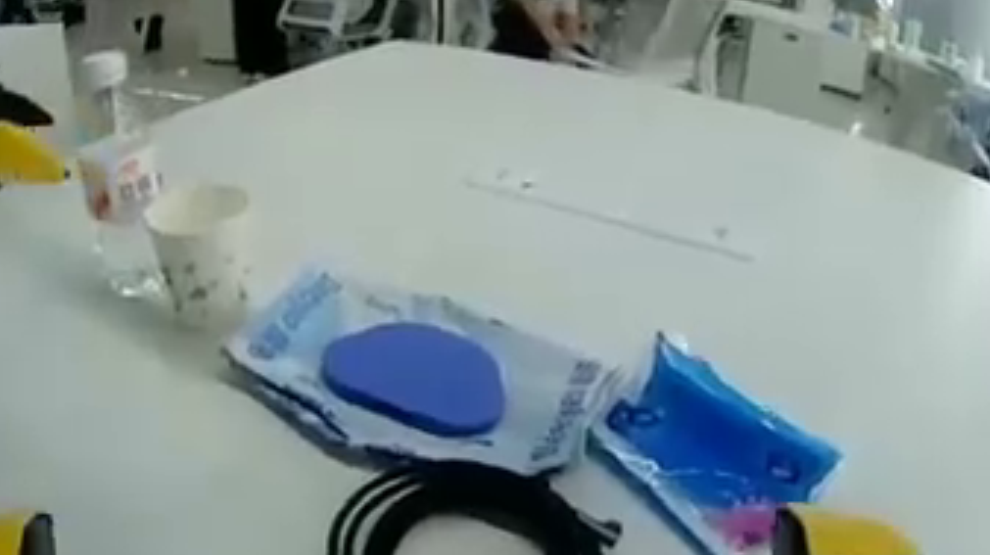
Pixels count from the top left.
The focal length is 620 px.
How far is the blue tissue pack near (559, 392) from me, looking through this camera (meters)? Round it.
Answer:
~0.33m.
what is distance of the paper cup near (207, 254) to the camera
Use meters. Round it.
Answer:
~0.37m.
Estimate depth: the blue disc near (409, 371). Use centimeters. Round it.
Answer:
~36cm.
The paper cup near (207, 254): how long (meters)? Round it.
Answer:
~0.10m.
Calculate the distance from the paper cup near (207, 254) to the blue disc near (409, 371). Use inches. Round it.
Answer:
~6in.
